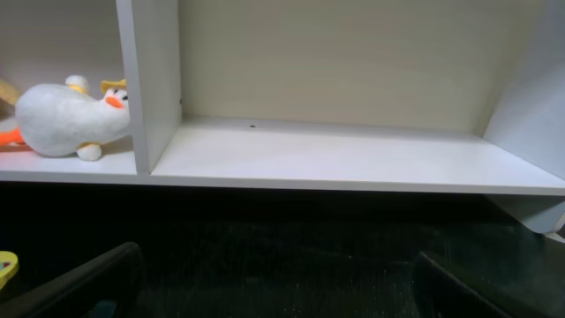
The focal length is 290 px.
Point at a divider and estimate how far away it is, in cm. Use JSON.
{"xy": [151, 88], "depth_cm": 30.8}
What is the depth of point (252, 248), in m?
0.35
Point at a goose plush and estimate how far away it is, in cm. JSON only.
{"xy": [66, 124], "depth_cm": 28.7}
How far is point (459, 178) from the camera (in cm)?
36.3
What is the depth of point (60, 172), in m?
0.29
